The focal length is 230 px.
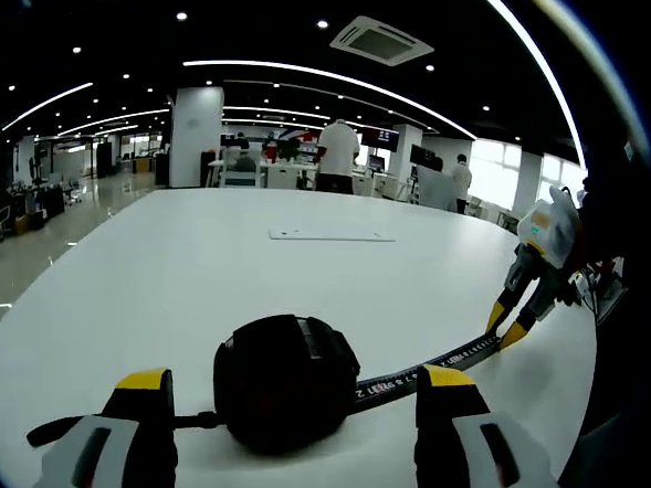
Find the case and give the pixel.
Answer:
(287, 380)

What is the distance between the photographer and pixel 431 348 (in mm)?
213

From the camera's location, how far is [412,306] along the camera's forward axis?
0.927 ft

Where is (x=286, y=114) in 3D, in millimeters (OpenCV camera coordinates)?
(-924, -3320, 5250)

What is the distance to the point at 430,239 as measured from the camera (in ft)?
1.866

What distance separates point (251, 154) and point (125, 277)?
9.520 ft

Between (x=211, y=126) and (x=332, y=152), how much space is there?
11.693 ft

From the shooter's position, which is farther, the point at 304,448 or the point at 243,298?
the point at 243,298

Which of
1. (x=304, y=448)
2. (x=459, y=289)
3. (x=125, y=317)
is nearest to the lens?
(x=304, y=448)

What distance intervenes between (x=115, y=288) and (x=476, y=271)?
0.635 metres

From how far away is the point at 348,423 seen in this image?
132 millimetres

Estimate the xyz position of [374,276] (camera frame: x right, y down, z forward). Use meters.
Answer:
(0.073, 0.048, 0.343)

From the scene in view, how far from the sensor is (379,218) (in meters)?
0.675

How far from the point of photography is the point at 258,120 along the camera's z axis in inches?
200.03

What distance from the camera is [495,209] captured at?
4.427 meters

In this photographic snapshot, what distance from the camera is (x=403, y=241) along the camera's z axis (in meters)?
0.516

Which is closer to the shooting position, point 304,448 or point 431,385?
point 431,385

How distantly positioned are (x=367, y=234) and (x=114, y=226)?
23.23 inches
